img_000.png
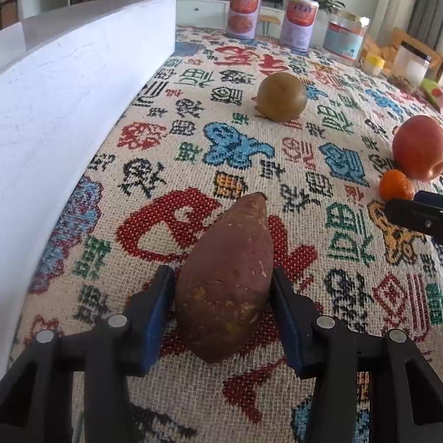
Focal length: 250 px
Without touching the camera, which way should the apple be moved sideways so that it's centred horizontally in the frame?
Left.
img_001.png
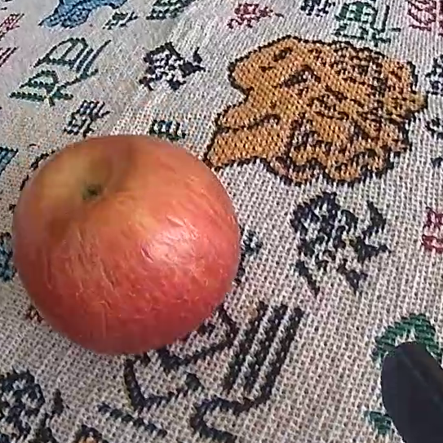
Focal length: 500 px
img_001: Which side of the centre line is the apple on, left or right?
Left.
